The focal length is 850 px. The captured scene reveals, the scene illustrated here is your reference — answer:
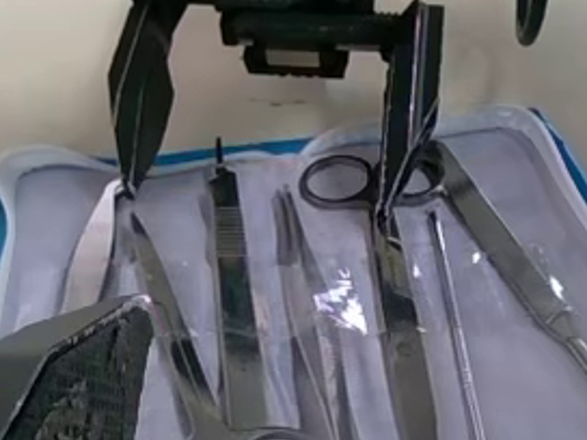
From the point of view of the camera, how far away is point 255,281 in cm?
22.8

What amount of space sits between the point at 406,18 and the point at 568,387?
0.417 feet

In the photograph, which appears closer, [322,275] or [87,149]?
[322,275]

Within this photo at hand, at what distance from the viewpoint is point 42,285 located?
23.2 cm

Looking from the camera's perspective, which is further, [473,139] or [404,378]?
[473,139]

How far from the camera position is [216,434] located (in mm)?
189

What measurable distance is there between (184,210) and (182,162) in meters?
0.02

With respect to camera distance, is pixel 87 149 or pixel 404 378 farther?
pixel 87 149

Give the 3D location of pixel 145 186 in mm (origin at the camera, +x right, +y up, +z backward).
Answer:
(-45, 10, -266)

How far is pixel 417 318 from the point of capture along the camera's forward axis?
21.2 cm

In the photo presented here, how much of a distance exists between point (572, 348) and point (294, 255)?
79 millimetres

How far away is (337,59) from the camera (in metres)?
0.29

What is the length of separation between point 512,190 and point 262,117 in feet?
0.31

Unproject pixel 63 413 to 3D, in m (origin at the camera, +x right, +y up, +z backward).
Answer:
(-0.020, -0.017, -0.076)

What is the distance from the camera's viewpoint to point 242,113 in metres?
0.30

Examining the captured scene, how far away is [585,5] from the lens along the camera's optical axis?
0.36 meters

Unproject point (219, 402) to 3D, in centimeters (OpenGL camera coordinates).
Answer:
(-1.7, -4.2, -19.7)

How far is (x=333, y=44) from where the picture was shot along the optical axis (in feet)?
0.91

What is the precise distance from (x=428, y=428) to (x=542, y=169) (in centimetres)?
10.5

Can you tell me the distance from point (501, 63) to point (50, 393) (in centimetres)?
27.5

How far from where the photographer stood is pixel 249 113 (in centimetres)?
30.1
